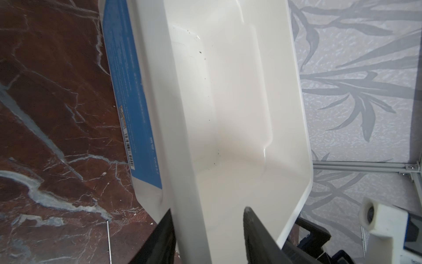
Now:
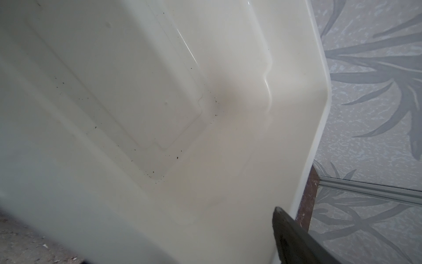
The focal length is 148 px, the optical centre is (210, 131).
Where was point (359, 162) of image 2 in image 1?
[331, 147]
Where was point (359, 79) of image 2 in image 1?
[328, 93]
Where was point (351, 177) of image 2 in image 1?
[327, 159]
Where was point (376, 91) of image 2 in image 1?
[340, 100]
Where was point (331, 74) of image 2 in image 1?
[310, 89]
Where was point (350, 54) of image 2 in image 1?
[321, 77]
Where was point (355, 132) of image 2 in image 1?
[328, 127]
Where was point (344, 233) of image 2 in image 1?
[326, 201]
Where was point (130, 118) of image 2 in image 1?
[197, 151]
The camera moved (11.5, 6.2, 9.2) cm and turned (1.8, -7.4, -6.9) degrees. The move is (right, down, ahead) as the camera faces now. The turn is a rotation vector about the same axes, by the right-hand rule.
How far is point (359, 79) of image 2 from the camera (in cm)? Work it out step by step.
In image 1: (328, 93)
Lens distortion: small
With the camera's turn undone = (328, 93) rotated by (-1.8, 7.4, 6.9) degrees = (366, 111)
Parallax in y = 111 − 79 = 32 px
Pixels from centre = 111 − 131 = -20 px
Depth = (focal length × move down − pixels from centre × move ahead) / parallax = (148 × 6.2 − (-20) × 9.2) / 32 = (917.6 − (-184)) / 32 = 1101.6 / 32 = 34.4 cm
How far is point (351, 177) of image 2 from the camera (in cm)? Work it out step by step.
In image 1: (327, 159)
Lens distortion: small
With the camera's turn undone = (327, 159) rotated by (-1.8, 7.4, 6.9) degrees = (358, 185)
Parallax in y = 185 − 177 = 8 px, too small to triangulate
Depth by eye ≈ 57.6 cm
